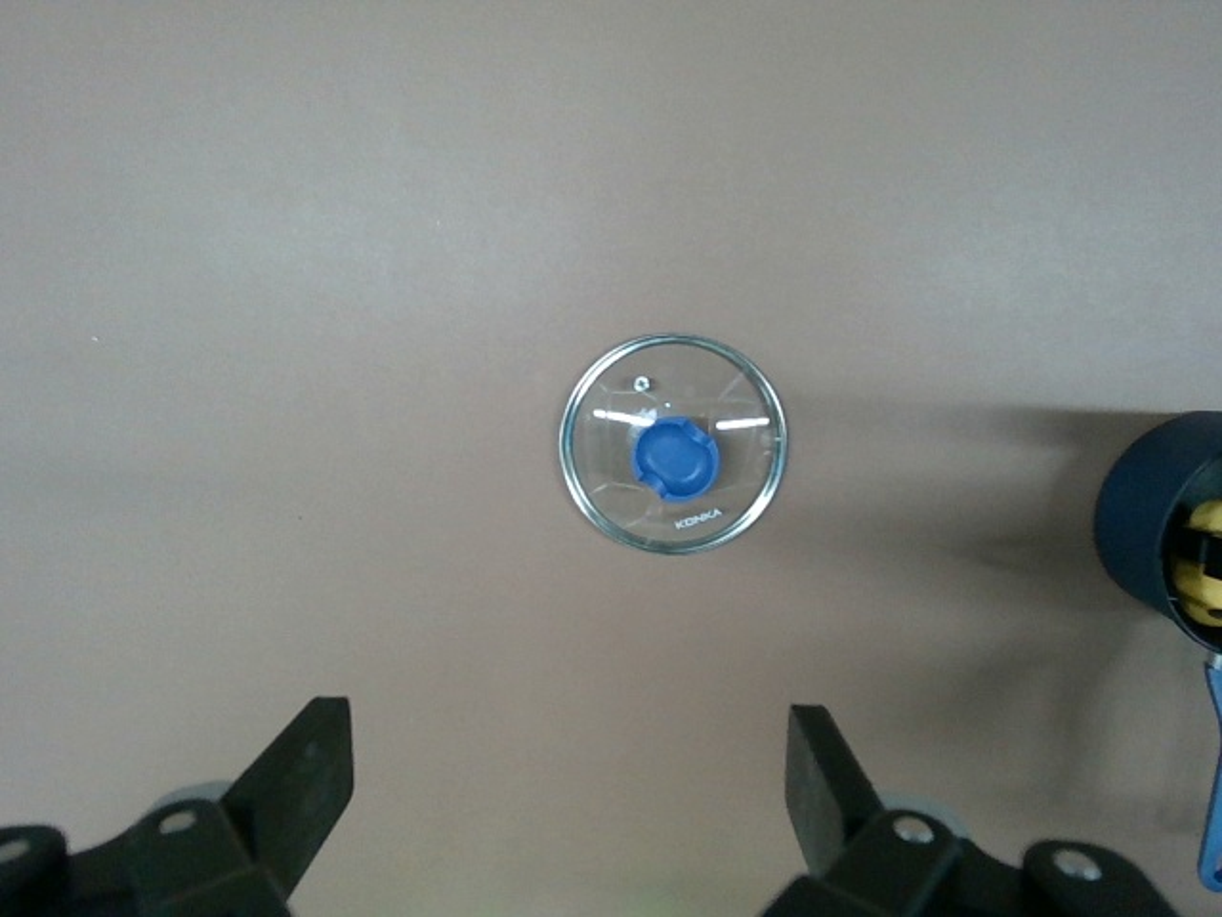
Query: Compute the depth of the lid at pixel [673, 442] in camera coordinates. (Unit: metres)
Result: around 0.524 metres
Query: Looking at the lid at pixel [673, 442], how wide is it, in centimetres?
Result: around 17.4 centimetres
